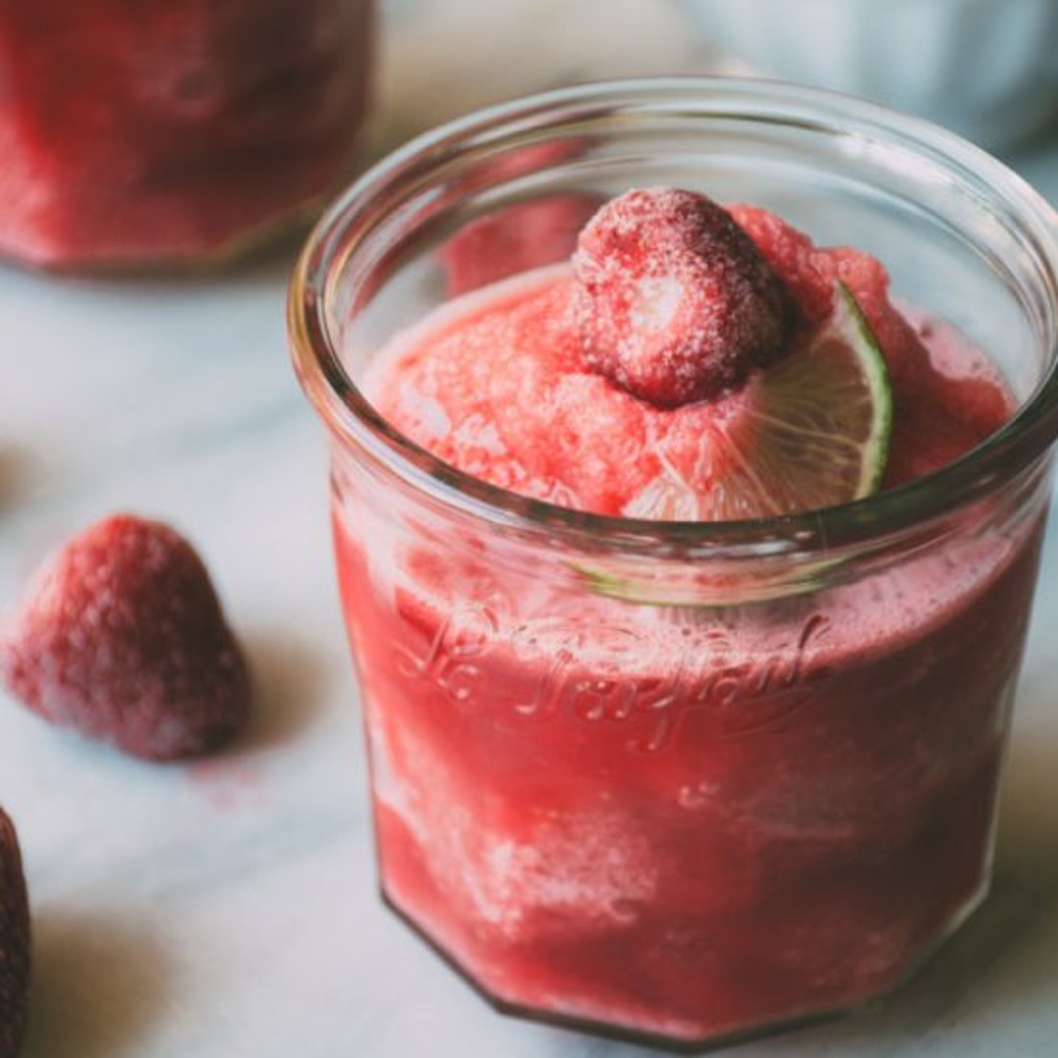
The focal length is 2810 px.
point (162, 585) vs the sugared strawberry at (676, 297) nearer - The sugared strawberry at (676, 297).
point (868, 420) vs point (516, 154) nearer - Point (868, 420).
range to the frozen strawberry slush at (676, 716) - 0.32m.
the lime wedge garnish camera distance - 0.33m.
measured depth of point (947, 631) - 0.33m.
